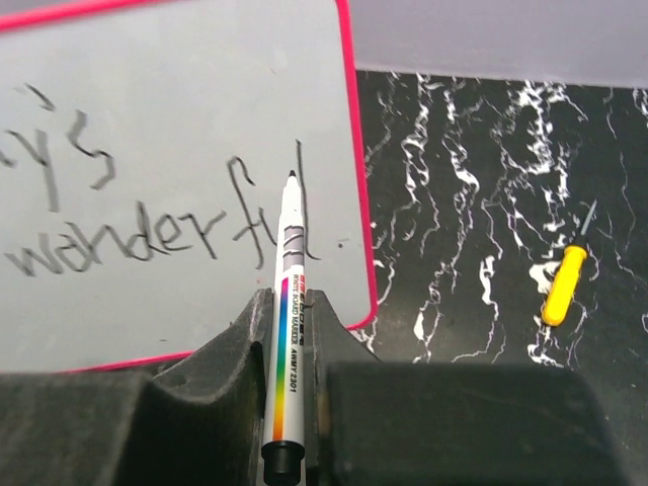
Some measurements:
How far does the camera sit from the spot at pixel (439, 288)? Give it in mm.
421 millimetres
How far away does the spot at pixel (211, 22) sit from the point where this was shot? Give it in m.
0.227 metres
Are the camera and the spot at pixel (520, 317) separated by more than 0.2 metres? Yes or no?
Yes
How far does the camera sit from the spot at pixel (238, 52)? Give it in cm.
23.7 centimetres
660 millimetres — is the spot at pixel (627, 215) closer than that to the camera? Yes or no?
Yes
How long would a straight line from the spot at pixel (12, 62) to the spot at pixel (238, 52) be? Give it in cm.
12.2 centimetres
